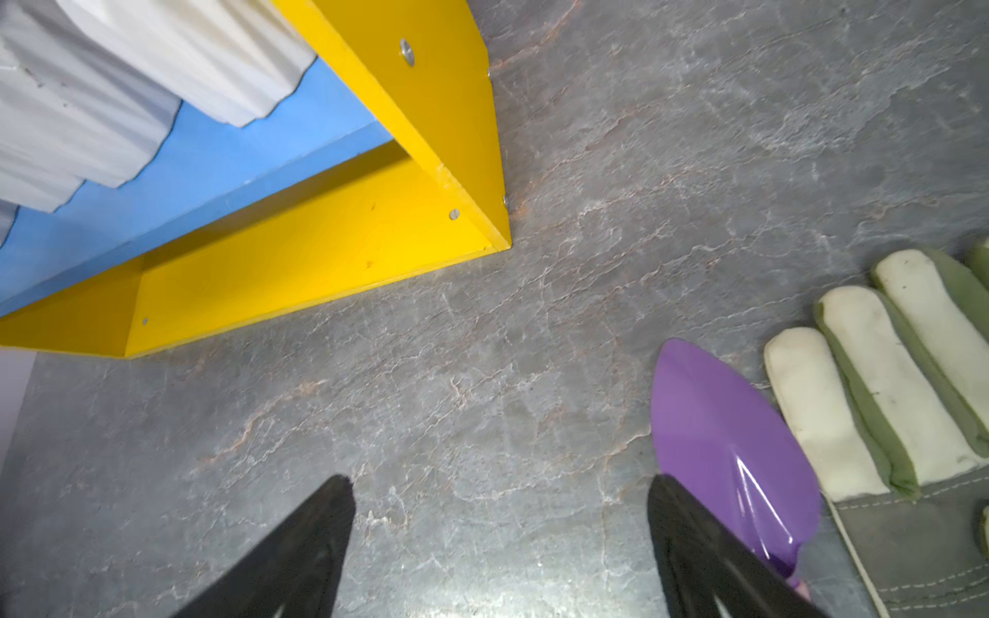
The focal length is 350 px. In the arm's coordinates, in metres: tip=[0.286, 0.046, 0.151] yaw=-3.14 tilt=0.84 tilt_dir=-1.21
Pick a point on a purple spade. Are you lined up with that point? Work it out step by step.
Purple spade: pixel (729, 451)
Where the gripper would land, going straight down: (578, 454)
Gap right in the picture ≈ 0.079 m
Gap up in the picture ≈ 0.006 m
Picture right, in the arm's axes = (cos(yaw), sin(yaw)) = (cos(-3.14), sin(-3.14)) = (-1.000, -0.002)
Picture up, in the arm's axes = (-sin(yaw), cos(yaw)) = (0.002, -1.000)
Move = gap right · picture right + gap up · picture up = 0.079 · (-1.000, -0.002) + 0.006 · (0.002, -1.000) = (-0.079, -0.006) m
Target = tip + move = (0.286, 0.046) + (-0.079, -0.006) = (0.207, 0.040) m
Length of the move = √((-0.079)² + (-0.006)²) = 0.079 m
Lined up (within 0.02 m)? 0.079 ≥ 0.02, so no
